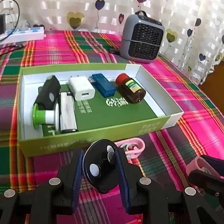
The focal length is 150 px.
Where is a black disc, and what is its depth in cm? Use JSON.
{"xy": [100, 168], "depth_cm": 11.0}
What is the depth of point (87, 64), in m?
0.261
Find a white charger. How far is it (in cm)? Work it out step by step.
Position in the image: (82, 92)
Endpoints: (70, 89), (92, 86)
Size in the image = √((92 − 70)² + (89 − 86)²) = 22 px
True size ≈ 3.6 cm
Depth = focal length × true size ÷ size in the image = 150 × 3.6 ÷ 22 = 24.5 cm
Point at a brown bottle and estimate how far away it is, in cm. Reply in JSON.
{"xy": [131, 92], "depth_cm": 24.4}
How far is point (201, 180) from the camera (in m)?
0.112
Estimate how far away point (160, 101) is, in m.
0.264
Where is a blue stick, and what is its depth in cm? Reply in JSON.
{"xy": [104, 87], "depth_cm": 25.0}
